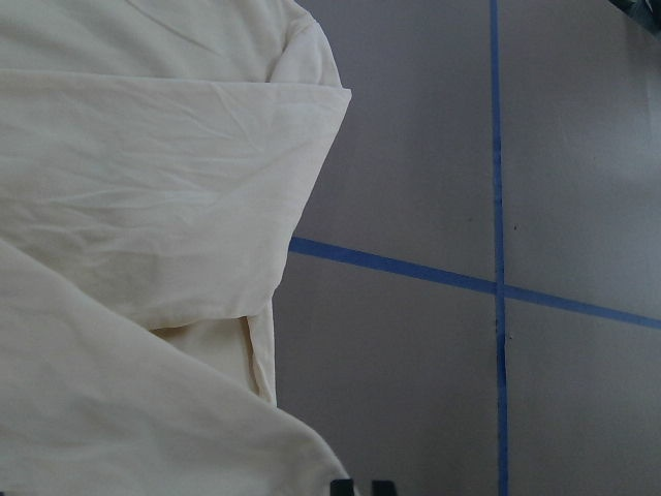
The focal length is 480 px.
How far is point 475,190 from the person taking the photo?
1.313ft

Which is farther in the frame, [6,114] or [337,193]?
[337,193]

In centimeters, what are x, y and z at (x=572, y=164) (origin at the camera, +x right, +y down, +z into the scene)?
(24.5, -8.7, 48.7)

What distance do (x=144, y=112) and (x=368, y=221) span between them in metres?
0.157

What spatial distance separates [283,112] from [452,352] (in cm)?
20.7

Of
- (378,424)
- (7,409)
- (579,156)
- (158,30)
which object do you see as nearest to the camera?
(7,409)

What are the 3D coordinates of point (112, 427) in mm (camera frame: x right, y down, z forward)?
(-95, 77, 209)

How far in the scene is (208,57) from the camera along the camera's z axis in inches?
11.55

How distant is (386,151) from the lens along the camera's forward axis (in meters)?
0.357

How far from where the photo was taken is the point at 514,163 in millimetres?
437

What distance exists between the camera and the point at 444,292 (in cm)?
35.9

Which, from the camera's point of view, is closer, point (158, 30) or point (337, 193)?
point (158, 30)

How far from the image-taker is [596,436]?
0.422 metres

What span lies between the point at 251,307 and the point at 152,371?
0.203ft

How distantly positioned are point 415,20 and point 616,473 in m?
0.436

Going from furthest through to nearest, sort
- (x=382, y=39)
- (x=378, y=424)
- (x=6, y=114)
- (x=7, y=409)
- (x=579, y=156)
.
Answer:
(x=579, y=156), (x=382, y=39), (x=378, y=424), (x=6, y=114), (x=7, y=409)

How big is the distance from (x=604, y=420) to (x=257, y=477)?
365mm

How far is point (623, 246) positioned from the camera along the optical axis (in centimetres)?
50.8

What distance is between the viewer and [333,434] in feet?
0.947

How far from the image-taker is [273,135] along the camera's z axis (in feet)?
0.945

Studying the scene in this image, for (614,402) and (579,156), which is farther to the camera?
(579,156)

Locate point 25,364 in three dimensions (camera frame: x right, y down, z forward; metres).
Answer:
(-0.132, 0.049, 0.206)

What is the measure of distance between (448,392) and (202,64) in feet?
0.894
